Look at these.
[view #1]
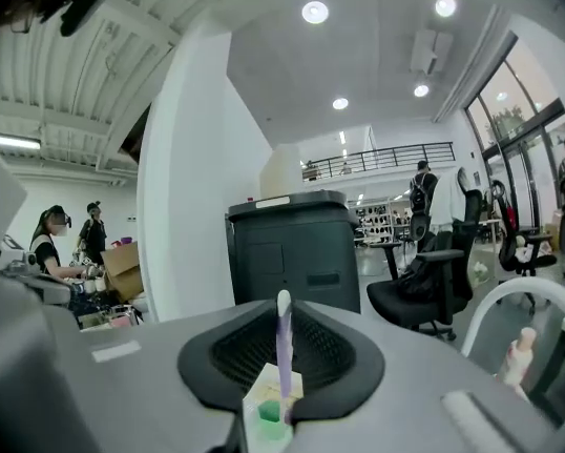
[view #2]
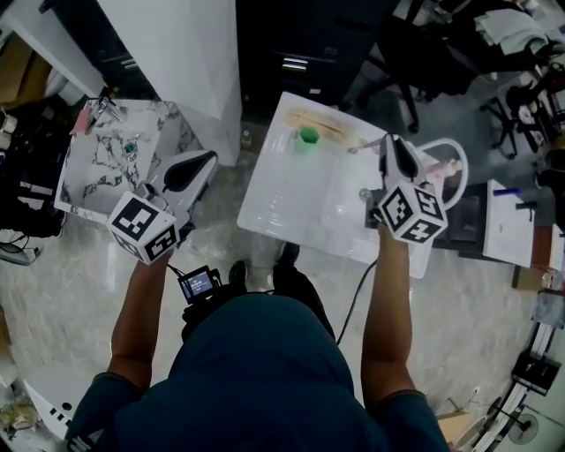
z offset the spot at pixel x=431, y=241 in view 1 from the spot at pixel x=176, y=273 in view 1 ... 0.3 m.
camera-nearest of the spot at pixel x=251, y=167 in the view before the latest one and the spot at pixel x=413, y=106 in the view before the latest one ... The spot at pixel x=251, y=167 in the view before the latest one.
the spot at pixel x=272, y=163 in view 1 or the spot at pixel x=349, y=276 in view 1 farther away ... The spot at pixel x=272, y=163 in view 1.
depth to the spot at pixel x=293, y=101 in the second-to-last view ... 4.4 m.
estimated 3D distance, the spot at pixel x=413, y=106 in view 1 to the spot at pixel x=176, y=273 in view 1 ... 7.3 m.
